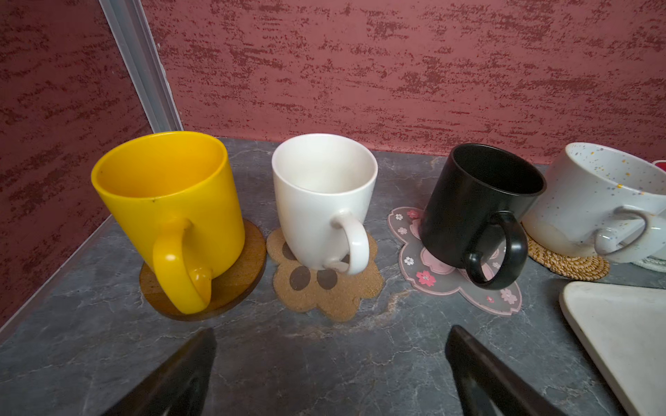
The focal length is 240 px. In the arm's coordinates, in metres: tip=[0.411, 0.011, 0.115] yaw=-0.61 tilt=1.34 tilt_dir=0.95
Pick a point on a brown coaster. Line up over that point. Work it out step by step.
Brown coaster: at (331, 291)
Spot straight below the gripper: (316, 410)
Offset right in the picture ≈ 0.011 m
Offset up in the picture ≈ 0.081 m
Picture right, in the arm's axes = (cos(yaw), sin(yaw)) = (cos(-0.61), sin(-0.61)) = (0.820, -0.573)
Picture up, in the arm's axes = (-sin(yaw), cos(yaw)) = (0.573, 0.820)
Move = offset right · picture right + offset up · picture up = 0.011 · (0.820, -0.573) + 0.081 · (0.573, 0.820) = (0.055, 0.060) m
Target = tip + move = (0.411, 0.011) + (0.055, 0.060) = (0.466, 0.071) m
Distance to move = √(0.055² + 0.060²) = 0.081 m
Lined up already (within 0.02 m)? 0.081 ≥ 0.02, so no
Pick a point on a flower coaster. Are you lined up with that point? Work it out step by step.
Flower coaster: at (435, 278)
Spot straight below the gripper: (316, 410)
Offset right in the picture ≈ 0.118 m
Offset up in the picture ≈ 0.100 m
Picture right, in the arm's axes = (cos(yaw), sin(yaw)) = (cos(-0.61), sin(-0.61)) = (0.820, -0.573)
Picture up, in the arm's axes = (-sin(yaw), cos(yaw)) = (0.573, 0.820)
Move = offset right · picture right + offset up · picture up = 0.118 · (0.820, -0.573) + 0.100 · (0.573, 0.820) = (0.154, 0.014) m
Target = tip + move = (0.411, 0.011) + (0.154, 0.014) = (0.565, 0.025) m
Distance to move = √(0.154² + 0.014²) = 0.155 m
Lined up (within 0.02 m)? 0.155 ≥ 0.02, so no
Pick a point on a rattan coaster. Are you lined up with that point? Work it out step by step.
Rattan coaster: at (588, 269)
Spot straight below the gripper: (316, 410)
Offset right in the picture ≈ 0.297 m
Offset up in the picture ≈ 0.116 m
Picture right, in the arm's axes = (cos(yaw), sin(yaw)) = (cos(-0.61), sin(-0.61)) = (0.820, -0.573)
Picture up, in the arm's axes = (-sin(yaw), cos(yaw)) = (0.573, 0.820)
Move = offset right · picture right + offset up · picture up = 0.297 · (0.820, -0.573) + 0.116 · (0.573, 0.820) = (0.310, -0.075) m
Target = tip + move = (0.411, 0.011) + (0.310, -0.075) = (0.721, -0.064) m
Distance to move = √(0.310² + (-0.075)²) = 0.319 m
Lined up (within 0.02 m)? 0.319 ≥ 0.02, so no
